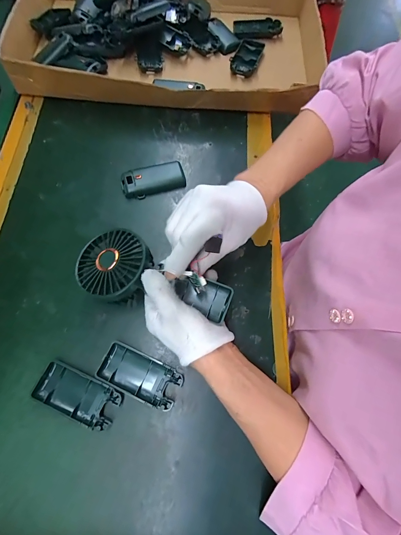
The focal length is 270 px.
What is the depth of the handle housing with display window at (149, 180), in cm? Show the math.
Edge pixels: (122, 188), (184, 173)
Real size: about 9.6 cm
Apparent size = sqrt((184 - 122)^2 + (188 - 173)^2) = 64 px
Distance = focal length * real size / apparent size = 270 * 9.6 / 64 = 40.5 cm
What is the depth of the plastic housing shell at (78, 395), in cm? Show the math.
Edge pixels: (37, 382), (112, 422)
Real size: about 9.4 cm
Apparent size = sqrt((112 - 37)^2 + (422 - 382)^2) = 85 px
Distance = focal length * real size / apparent size = 270 * 9.4 / 85 = 29.9 cm
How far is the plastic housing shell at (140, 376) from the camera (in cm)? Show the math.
Edge pixels: (100, 365), (174, 402)
Real size: about 9.5 cm
Apparent size = sqrt((174 - 100)^2 + (402 - 365)^2) = 83 px
Distance = focal length * real size / apparent size = 270 * 9.5 / 83 = 30.9 cm
